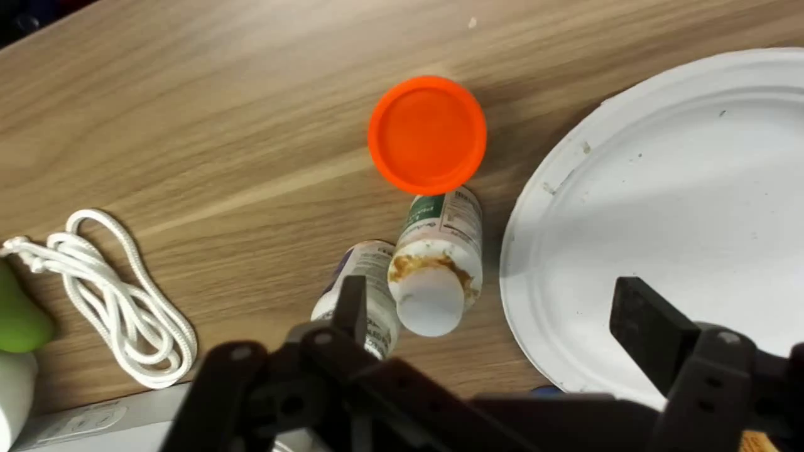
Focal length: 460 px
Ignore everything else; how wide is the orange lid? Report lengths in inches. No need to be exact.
About 2 inches.

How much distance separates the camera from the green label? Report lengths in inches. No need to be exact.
About 9 inches.

